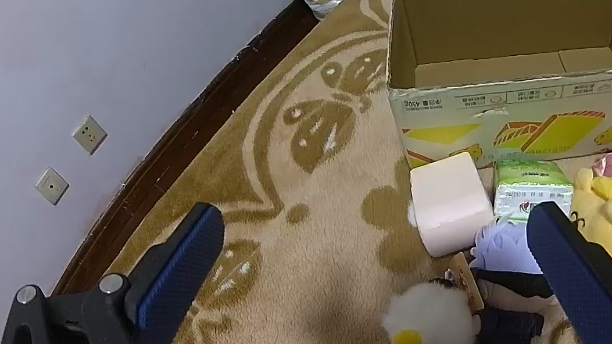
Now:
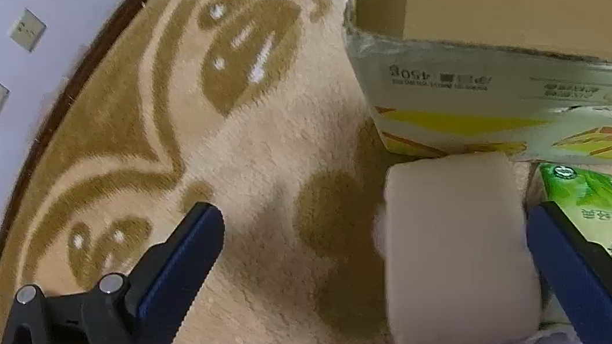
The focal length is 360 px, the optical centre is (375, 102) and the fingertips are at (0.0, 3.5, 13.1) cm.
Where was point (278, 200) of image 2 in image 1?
[350, 206]
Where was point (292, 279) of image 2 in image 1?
[362, 245]
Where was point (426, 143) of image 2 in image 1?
[428, 156]
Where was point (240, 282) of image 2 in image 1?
[330, 252]
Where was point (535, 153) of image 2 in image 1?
[490, 156]
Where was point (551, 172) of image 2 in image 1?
[500, 164]
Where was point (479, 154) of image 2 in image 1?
[456, 155]
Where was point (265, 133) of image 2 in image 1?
[339, 175]
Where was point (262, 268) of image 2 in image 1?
[343, 242]
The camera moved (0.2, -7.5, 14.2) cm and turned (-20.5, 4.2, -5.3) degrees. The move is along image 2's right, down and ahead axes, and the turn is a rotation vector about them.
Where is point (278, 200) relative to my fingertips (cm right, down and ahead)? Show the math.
In image 1: (350, 206)
Lens distortion: small
Corrected for the turn = (350, 206) rotated by (20.5, -4.2, 5.3) degrees = (321, 71)
Shift in y = 71 − 200 = -129 px
Pixels from centre = 71 − 102 = -31 px
Depth = (focal length × move down − pixels from centre × move ahead) ÷ shift = (360 × (-7.5) − (-31) × 14.2) ÷ (-129) = (-2700 − (-440.2)) ÷ (-129) = -2259.8 ÷ (-129) = 17.5 cm
Right of the camera ≈ -5.0 cm
Down from the camera ≈ 5.0 cm
Offset = (right, down, depth) − fingertips = (-5.0, 5.0, 17.5) − (0.0, 3.5, 13.1) = (-5.0, 1.5, 4.4) cm
If I closed now, would that point be between the fingertips? no
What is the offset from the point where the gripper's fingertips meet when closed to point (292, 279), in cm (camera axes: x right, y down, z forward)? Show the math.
In image 1: (362, 245)
Lens distortion: noticeable, but triangulation still works here
Corrected for the turn = (362, 245) rotated by (20.5, -4.2, 5.3) degrees = (330, 107)
Shift in y = 107 − 279 = -172 px
Pixels from centre = 107 − 102 = 5 px
Depth = (focal length × move down − pixels from centre × move ahead) ÷ shift = (360 × (-7.5) − 5 × 14.2) ÷ (-172) = (-2700 − 71) ÷ (-172) = -2771 ÷ (-172) = 16.1 cm
Right of the camera ≈ -4.2 cm
Down from the camera ≈ 8.9 cm
Offset = (right, down, depth) − fingertips = (-4.2, 8.9, 16.1) − (0.0, 3.5, 13.1) = (-4.2, 5.4, 3.0) cm
If I closed now, would that point be between the fingertips? no
